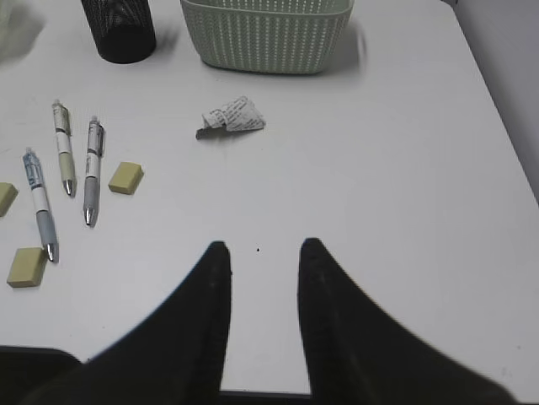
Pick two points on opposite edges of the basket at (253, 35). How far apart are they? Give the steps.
Actual span ≈ 17.1 cm
Edge pixels: (191, 37), (338, 37)
Span in the image = 338 - 191 = 147 px
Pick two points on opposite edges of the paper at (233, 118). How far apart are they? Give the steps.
Actual span ≈ 3.0 cm
Edge pixels: (231, 101), (235, 130)
Span in the image = √((235 - 231)² + (130 - 101)²) = 29 px
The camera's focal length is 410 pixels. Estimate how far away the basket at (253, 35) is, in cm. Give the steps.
Distance = focal length × actual span / span in the image = 410 × 17.1 / 147 = 47.7 cm
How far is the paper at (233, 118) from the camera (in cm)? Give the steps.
Distance = focal length × actual span / span in the image = 410 × 3.0 / 29 = 42.4 cm
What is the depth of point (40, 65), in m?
0.514
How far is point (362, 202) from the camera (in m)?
0.398
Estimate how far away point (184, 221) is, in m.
0.382
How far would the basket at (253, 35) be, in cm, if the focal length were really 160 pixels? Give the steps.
Distance = focal length × actual span / span in the image = 160 × 17.1 / 147 = 18.6 cm
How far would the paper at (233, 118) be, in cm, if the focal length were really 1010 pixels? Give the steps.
Distance = focal length × actual span / span in the image = 1010 × 3.0 / 29 = 104.5 cm
